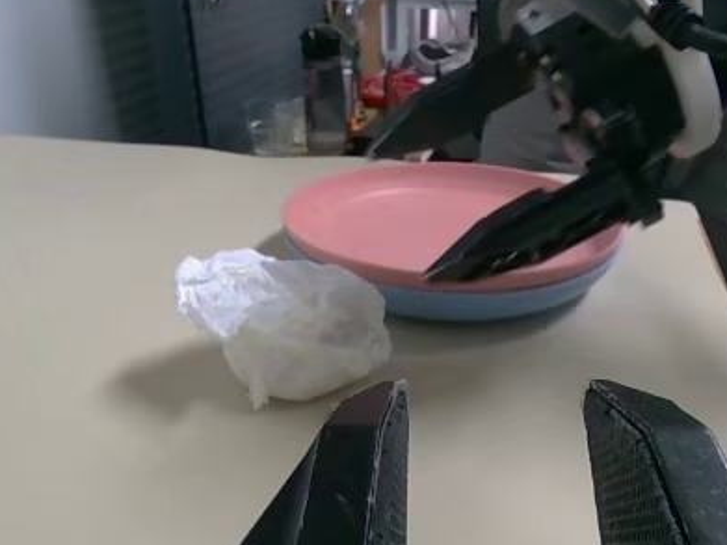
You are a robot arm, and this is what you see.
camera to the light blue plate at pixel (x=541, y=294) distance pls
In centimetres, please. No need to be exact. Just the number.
35
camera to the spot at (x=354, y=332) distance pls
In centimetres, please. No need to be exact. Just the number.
30
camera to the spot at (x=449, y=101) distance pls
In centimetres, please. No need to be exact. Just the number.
28
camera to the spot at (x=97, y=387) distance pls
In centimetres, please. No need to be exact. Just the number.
31
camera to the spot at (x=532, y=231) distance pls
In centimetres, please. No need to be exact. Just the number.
29
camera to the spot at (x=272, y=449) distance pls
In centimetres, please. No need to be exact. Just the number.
27
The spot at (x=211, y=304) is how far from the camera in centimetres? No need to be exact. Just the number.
29
